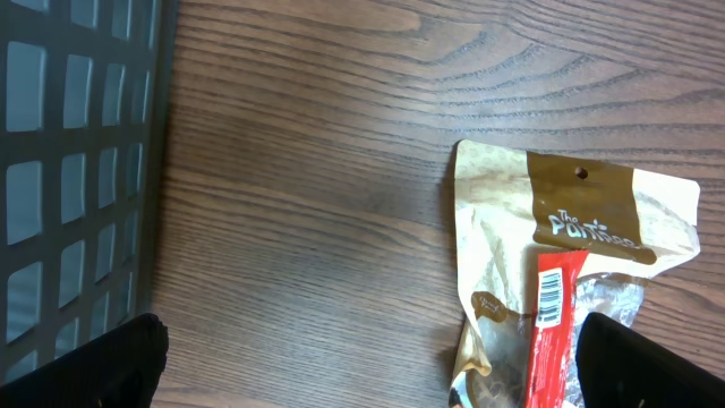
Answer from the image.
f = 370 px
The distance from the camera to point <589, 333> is 0.082 m.
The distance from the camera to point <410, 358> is 0.266 m.
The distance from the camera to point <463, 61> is 0.224 m.
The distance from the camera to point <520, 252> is 0.212 m.
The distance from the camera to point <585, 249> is 0.202 m.
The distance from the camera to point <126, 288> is 0.208 m.
